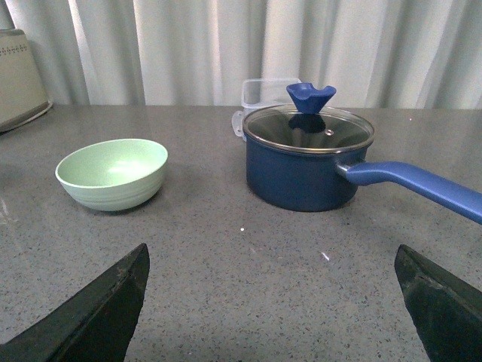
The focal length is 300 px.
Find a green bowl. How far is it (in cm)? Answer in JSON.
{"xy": [113, 173], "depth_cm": 43.6}
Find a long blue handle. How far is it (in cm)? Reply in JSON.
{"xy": [416, 186], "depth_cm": 26.3}
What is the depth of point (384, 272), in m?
0.299
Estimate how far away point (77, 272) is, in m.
0.298
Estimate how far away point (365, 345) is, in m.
0.234
